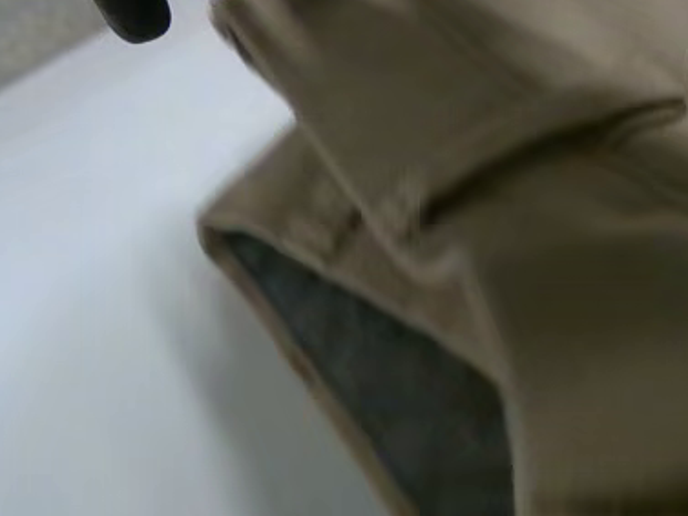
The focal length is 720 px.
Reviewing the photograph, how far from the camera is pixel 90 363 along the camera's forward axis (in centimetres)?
38.1

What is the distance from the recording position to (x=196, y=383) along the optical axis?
1.173ft

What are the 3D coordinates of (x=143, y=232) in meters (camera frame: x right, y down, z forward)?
(-0.115, -0.016, 0.431)

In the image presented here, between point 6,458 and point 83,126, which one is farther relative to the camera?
point 83,126

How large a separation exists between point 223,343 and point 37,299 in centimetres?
12.2

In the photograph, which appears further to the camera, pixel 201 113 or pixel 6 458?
pixel 201 113

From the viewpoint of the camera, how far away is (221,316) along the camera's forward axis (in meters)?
0.38

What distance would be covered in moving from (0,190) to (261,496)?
0.968 ft

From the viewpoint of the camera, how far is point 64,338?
1.296 ft

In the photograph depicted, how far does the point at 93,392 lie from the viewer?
1.210 ft

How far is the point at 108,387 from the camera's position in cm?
36.9

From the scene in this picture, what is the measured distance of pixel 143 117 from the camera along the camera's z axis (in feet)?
1.64

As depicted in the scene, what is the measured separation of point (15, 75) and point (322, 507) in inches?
16.89

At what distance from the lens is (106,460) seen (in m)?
0.34

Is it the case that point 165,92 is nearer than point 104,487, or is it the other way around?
point 104,487

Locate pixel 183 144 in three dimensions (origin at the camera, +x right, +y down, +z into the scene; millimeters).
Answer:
(-102, -73, 469)

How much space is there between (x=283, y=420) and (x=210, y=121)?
0.745 ft

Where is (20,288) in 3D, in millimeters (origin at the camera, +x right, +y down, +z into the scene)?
(-180, 16, 426)

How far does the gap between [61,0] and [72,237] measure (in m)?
0.22

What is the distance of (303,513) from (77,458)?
115mm

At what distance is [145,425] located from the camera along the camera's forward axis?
350 millimetres
